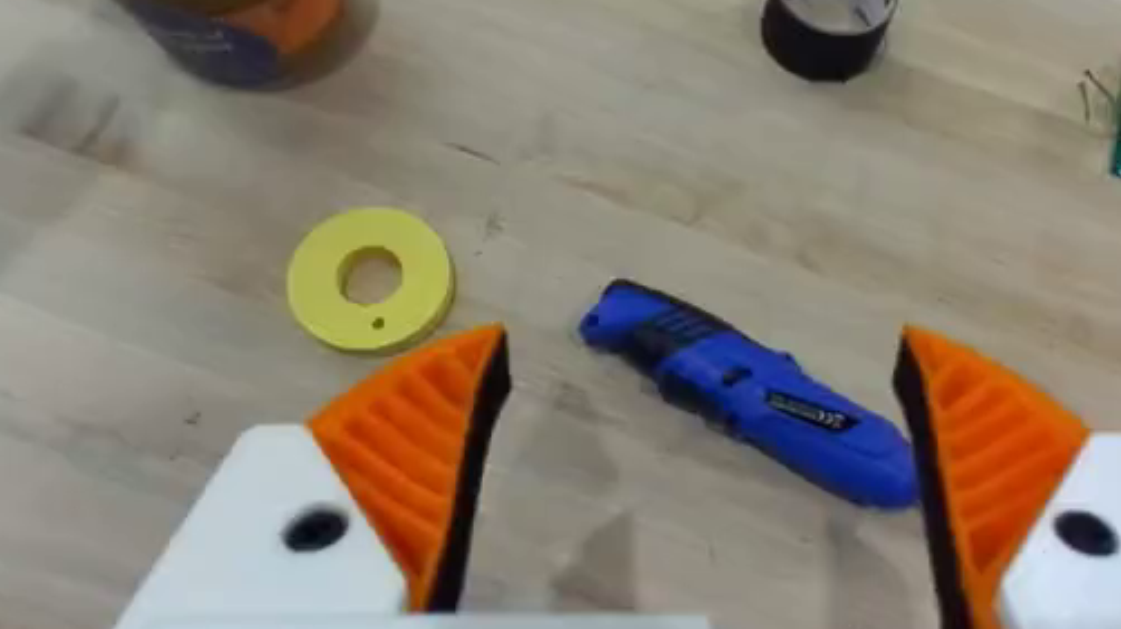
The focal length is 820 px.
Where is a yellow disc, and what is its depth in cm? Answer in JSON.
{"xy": [360, 326], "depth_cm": 45.1}
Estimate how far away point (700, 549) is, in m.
0.440
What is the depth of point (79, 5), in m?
0.528
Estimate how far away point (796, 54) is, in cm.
55.1
